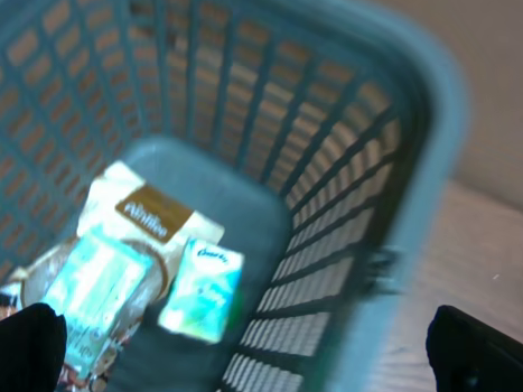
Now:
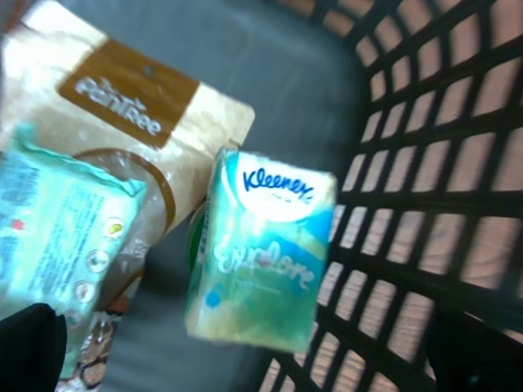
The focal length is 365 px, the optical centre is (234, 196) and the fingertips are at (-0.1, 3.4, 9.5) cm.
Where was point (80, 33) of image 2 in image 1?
[131, 180]
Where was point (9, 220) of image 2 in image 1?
[78, 270]
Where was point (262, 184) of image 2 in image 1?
[205, 255]
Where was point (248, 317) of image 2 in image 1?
[190, 318]
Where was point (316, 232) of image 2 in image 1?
[229, 280]
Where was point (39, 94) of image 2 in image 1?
[105, 209]
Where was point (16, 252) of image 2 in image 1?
[76, 288]
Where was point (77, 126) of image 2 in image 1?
[122, 227]
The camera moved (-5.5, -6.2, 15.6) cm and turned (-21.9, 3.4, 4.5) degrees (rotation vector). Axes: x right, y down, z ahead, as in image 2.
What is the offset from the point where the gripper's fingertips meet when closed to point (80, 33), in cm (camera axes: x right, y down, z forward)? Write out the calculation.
Match in image 1: (131, 180)
Lens distortion: small
Corrected for the turn = (131, 180) rotated by (21.9, -3.4, -4.5) degrees = (89, 39)
Disparity in x = 89 - 80 = 9 px, too small to triangulate
Depth ~ 23.3 cm
Right of the camera ~ -9.9 cm
Down from the camera ~ -10.6 cm
Offset = (right, down, depth) - fingertips = (-9.9, -10.6, 23.3) - (-0.1, 3.4, 9.5) = (-9.8, -14.0, 13.8) cm
Between the fingers? no
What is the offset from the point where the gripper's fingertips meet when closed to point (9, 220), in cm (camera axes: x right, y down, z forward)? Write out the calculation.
Match in image 1: (78, 270)
Lens distortion: small
Corrected for the turn = (78, 270) rotated by (21.9, -3.4, -4.5) degrees = (54, 142)
Disparity in y = 142 - 220 = -78 px
Pixels from centre = 142 - 196 = -54 px
Depth = (focal length * move down - pixels from centre * move ahead) / disparity = (365 * (-6.2) - (-54) * 15.6) / (-78) = (-2263 - (-842.4)) / (-78) = -1420.6 / (-78) = 18.2 cm
Right of the camera = (x - centre x) * depth / focal length = (9 - 234) * 18.2 / 365 = -11.2 cm
Down from the camera = (y - centre y) * depth / focal length = (220 - 196) * 18.2 / 365 = 1.2 cm
Offset = (right, down, depth) - fingertips = (-11.2, 1.2, 18.2) - (-0.1, 3.4, 9.5) = (-11.1, -2.2, 8.7) cm
Between the fingers? no
